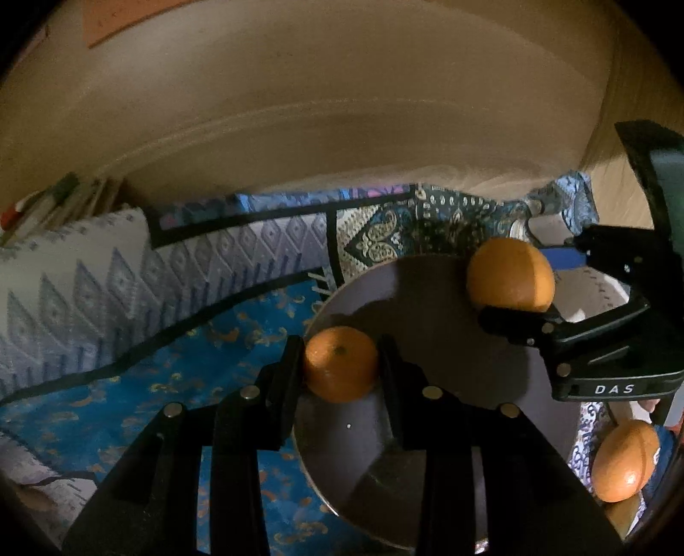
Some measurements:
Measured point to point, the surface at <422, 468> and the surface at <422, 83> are 23.5 centimeters apart.
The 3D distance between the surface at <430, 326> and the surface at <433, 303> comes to 1.6 centimeters.
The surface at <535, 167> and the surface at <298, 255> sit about 28.9 centimeters from each other.
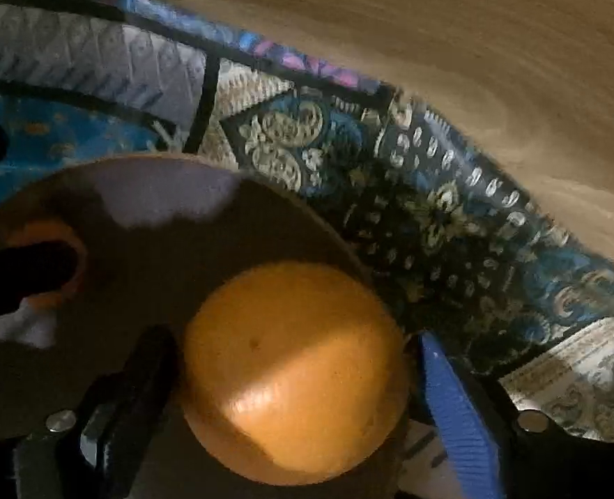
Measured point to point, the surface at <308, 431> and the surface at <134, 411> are 3.6 centimeters apart.
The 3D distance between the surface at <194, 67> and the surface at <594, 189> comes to 18.5 centimeters.
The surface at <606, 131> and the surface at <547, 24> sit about 4.9 centimeters from each other.
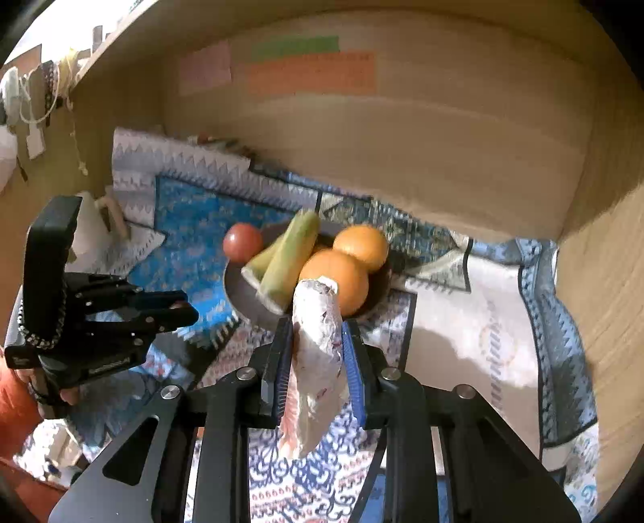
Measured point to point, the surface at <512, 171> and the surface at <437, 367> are 26.6 centimeters apart.
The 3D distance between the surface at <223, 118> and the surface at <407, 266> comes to 39.4 centimeters.
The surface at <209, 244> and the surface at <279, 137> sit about 20.2 centimeters from each other.
